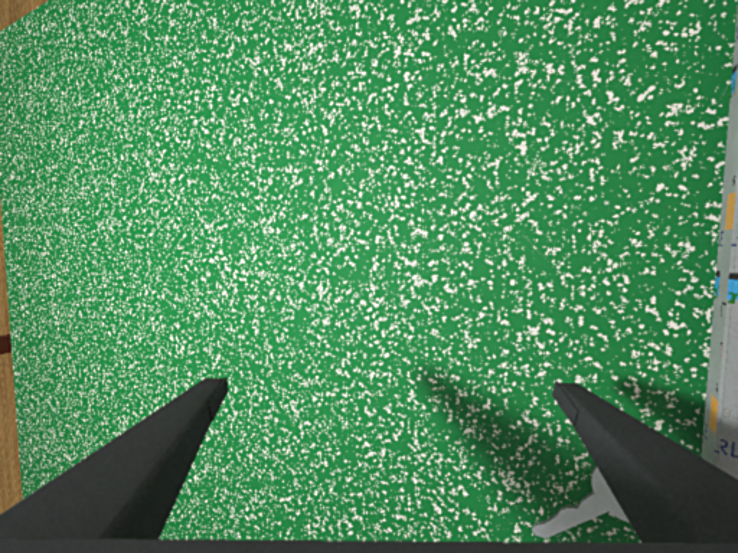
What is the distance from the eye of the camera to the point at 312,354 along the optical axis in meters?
0.225

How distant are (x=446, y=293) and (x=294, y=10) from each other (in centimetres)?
17.5

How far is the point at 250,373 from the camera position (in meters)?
0.250

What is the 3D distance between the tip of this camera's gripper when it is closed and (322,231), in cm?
11.0

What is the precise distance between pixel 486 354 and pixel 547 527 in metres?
0.076

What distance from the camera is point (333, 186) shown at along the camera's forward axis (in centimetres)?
21.1

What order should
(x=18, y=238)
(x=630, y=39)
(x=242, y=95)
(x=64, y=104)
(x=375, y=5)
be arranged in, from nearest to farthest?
1. (x=630, y=39)
2. (x=375, y=5)
3. (x=242, y=95)
4. (x=64, y=104)
5. (x=18, y=238)

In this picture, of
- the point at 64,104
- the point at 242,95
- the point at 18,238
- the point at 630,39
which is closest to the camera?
the point at 630,39

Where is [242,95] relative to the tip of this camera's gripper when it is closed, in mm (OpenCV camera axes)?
(-84, -147, 106)

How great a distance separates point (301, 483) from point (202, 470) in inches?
3.61

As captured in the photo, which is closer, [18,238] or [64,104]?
[64,104]

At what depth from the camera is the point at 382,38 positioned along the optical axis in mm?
191

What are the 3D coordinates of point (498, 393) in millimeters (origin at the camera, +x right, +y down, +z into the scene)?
(58, 53, 176)

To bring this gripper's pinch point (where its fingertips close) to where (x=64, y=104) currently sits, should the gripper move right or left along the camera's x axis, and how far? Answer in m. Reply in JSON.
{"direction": "left", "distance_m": 0.271}

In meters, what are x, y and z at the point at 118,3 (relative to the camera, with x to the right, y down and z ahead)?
(-0.186, -0.203, 0.291)

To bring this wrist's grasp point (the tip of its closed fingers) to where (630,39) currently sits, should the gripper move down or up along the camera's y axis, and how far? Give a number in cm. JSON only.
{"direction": "up", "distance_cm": 12.4}

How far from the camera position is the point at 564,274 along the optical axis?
0.524ft

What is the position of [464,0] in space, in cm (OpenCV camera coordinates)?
(4.2, -12.1, 17.1)

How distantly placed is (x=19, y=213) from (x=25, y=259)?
4.7cm

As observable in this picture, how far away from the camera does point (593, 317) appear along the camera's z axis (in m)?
0.156

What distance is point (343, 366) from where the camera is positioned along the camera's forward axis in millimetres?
215

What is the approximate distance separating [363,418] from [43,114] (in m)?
0.396

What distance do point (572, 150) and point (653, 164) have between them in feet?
0.091

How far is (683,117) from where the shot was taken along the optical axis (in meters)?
0.138

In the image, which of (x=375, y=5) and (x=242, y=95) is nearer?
(x=375, y=5)

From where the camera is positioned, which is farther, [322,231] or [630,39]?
[322,231]

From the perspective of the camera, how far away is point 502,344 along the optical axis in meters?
0.173
